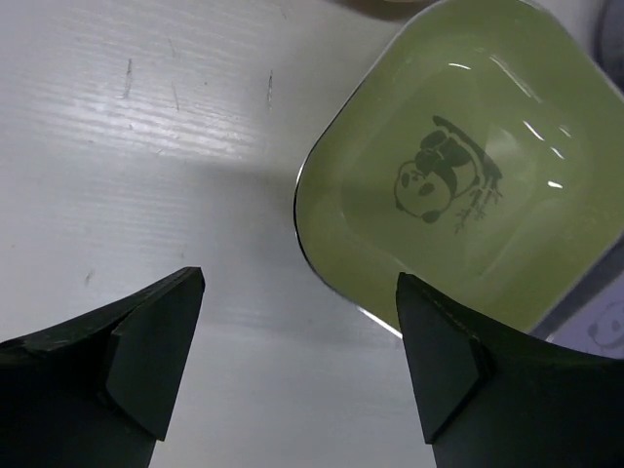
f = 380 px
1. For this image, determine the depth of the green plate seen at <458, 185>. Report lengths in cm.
19.8 centimeters.
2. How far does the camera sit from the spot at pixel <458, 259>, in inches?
8.2 inches.
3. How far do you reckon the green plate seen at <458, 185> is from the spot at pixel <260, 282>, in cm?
11.5 centimeters.
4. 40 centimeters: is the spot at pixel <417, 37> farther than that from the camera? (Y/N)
N.
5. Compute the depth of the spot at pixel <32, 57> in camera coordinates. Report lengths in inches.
6.4 inches.
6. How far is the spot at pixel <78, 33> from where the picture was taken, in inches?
6.4 inches.
